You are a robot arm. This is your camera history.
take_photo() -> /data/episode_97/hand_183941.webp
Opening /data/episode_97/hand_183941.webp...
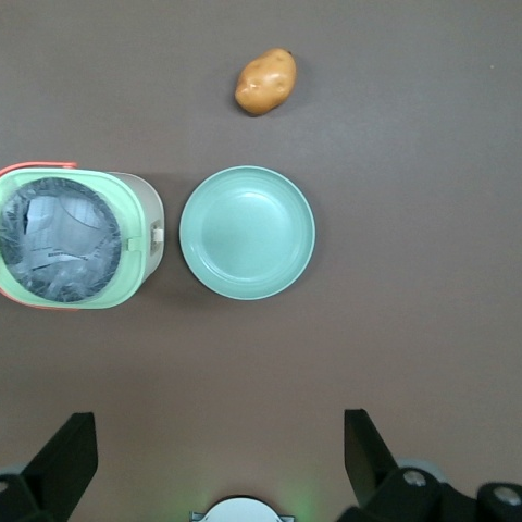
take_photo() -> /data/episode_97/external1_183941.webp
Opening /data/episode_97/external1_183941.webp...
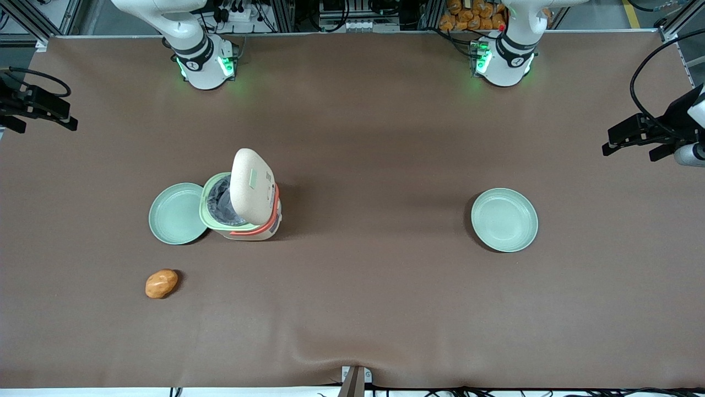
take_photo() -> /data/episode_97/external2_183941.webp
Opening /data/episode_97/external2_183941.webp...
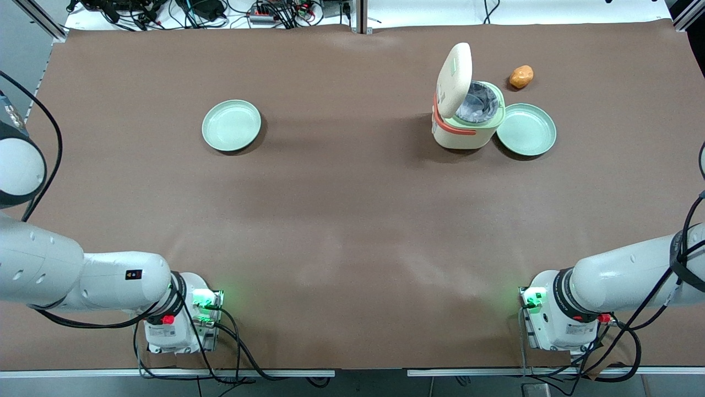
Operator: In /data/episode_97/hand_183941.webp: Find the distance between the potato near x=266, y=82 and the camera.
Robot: 54.5 cm
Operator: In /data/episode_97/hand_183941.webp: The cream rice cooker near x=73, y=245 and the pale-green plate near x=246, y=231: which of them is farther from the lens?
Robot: the pale-green plate
